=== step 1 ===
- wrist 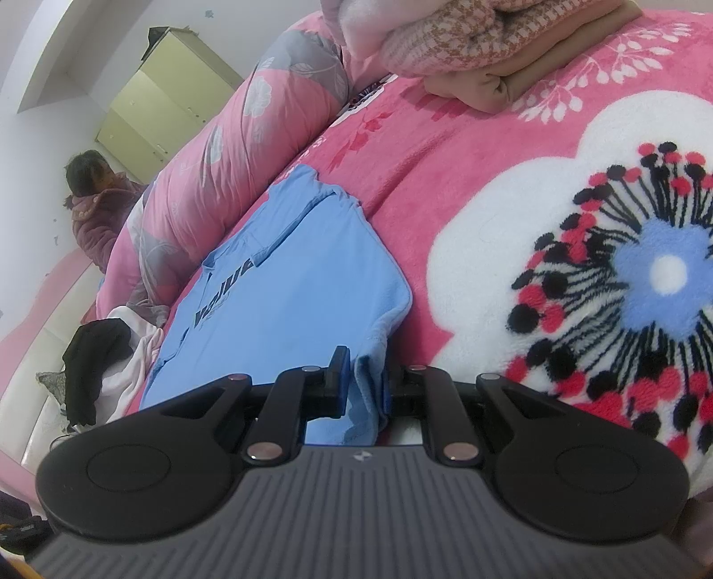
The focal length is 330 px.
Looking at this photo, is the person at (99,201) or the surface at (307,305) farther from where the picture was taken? The person at (99,201)
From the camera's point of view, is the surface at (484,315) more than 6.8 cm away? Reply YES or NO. YES
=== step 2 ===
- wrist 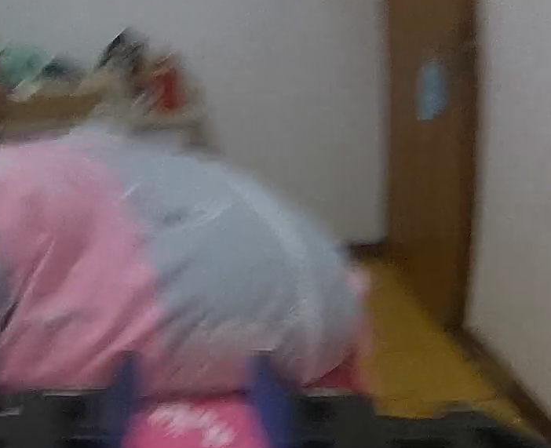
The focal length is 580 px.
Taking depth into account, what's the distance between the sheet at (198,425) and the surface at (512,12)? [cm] ~131.5 cm
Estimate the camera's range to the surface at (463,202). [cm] ~175.7 cm
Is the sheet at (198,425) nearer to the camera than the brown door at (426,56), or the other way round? The sheet
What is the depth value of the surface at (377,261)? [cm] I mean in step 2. ~254.8 cm
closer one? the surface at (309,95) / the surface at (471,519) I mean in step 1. The surface at (471,519)
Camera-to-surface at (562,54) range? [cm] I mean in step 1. ~19.7 cm
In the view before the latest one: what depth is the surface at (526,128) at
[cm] ~18.9 cm
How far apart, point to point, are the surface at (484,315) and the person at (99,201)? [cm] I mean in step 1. ~132.3 cm
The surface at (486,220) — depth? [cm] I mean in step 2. ~169.1 cm
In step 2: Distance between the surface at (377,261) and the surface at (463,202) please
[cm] ~83.4 cm
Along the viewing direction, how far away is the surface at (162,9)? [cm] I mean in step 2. ~224.4 cm
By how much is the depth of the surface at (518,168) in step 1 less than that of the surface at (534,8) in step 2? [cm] 111.8 cm
